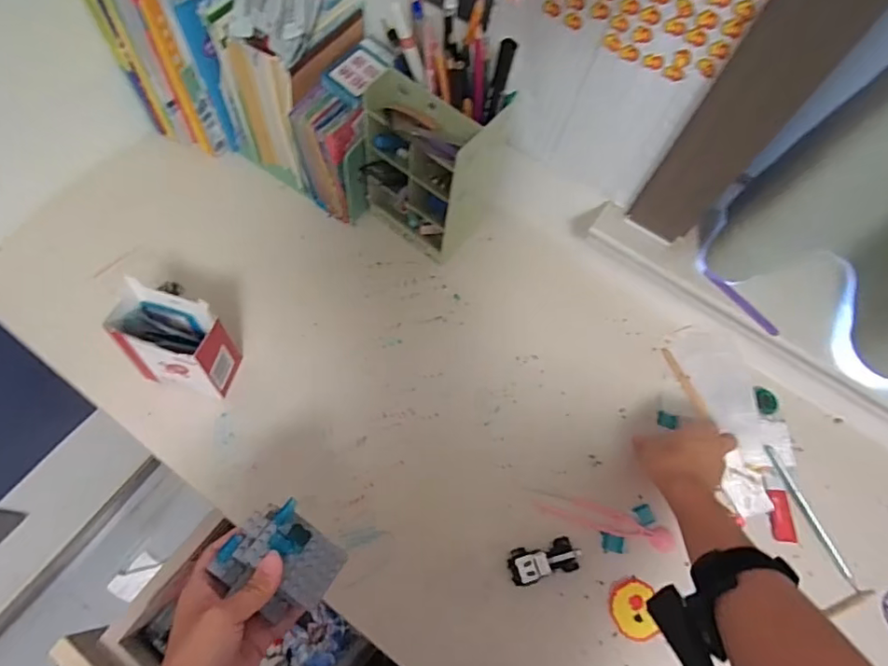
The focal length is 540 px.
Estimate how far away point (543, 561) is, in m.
0.516
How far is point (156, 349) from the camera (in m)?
0.521
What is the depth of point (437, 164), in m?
0.552
